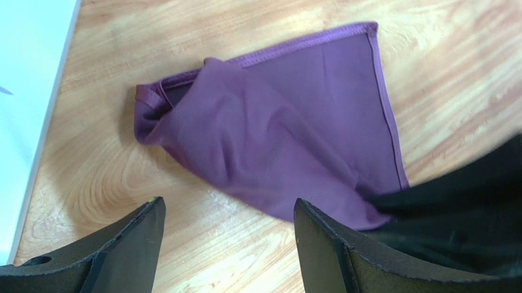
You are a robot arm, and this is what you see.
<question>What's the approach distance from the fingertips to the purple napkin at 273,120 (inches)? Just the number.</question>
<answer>2.9</answer>
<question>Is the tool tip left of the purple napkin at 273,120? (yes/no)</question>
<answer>yes</answer>
